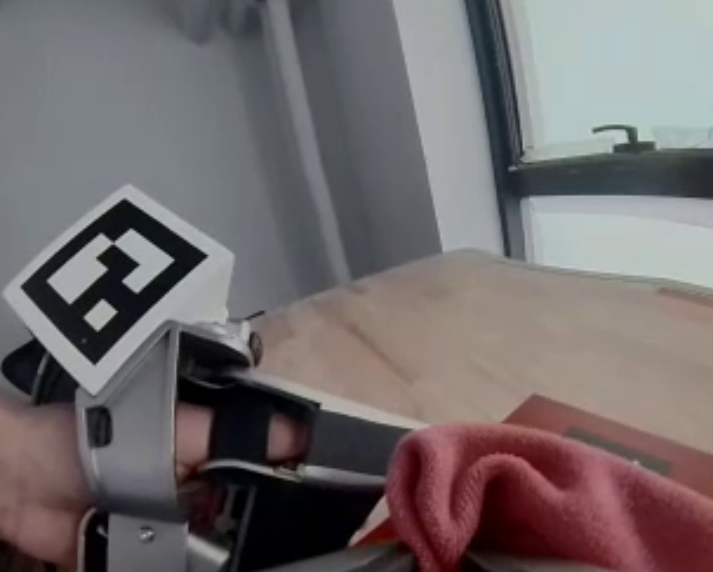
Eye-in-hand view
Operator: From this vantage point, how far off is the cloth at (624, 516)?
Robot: 64 millimeters or so.
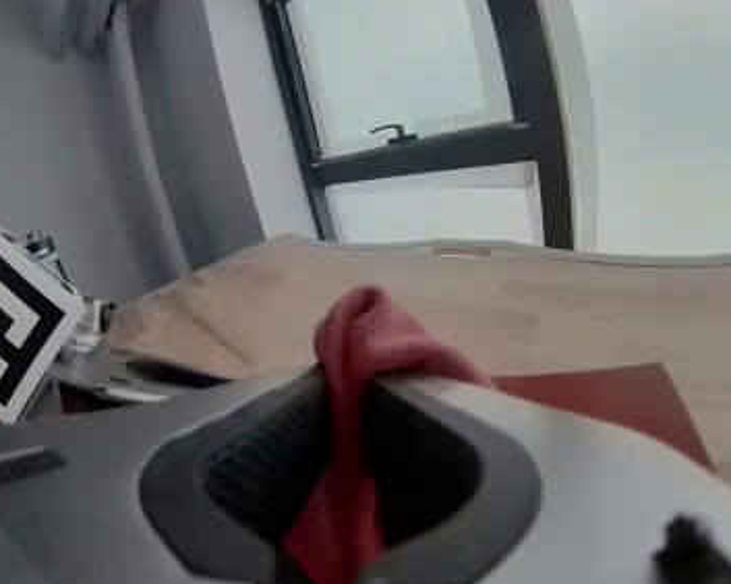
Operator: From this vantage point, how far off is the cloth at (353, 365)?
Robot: 105 millimeters or so.
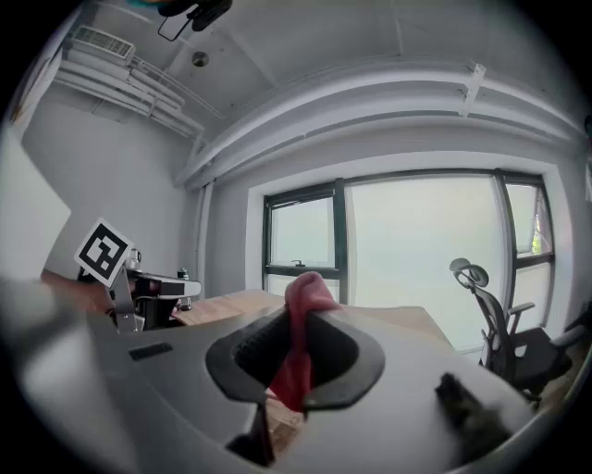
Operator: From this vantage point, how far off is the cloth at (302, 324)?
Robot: 93 millimeters or so.
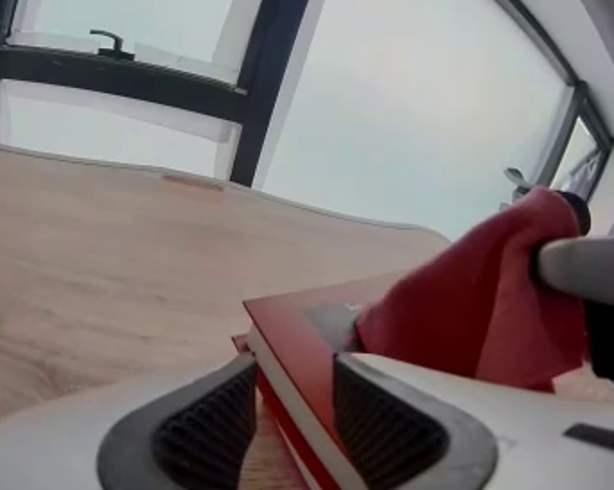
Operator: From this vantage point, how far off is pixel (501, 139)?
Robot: 1087 millimeters or so.
